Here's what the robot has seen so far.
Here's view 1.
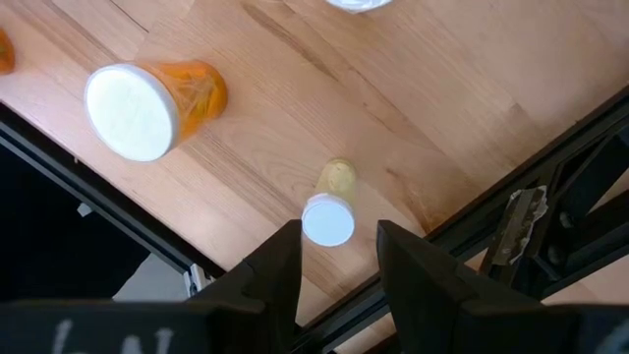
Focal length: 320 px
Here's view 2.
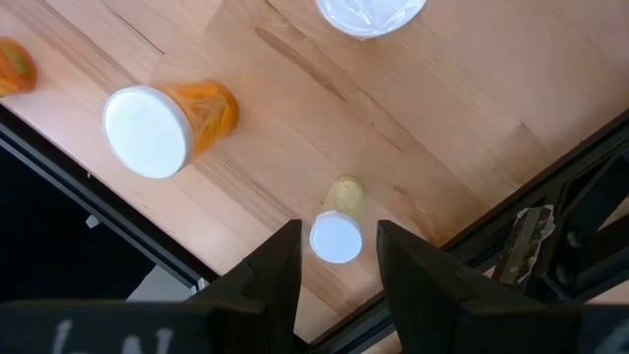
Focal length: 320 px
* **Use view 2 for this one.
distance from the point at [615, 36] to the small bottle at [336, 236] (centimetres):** 17.0
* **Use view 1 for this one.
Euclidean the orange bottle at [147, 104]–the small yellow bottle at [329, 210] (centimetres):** 9.3
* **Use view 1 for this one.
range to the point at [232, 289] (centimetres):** 6.0
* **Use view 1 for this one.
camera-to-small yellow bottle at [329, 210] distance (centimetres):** 15.0
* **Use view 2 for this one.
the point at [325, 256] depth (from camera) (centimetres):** 15.8
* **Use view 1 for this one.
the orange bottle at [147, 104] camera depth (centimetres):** 13.6
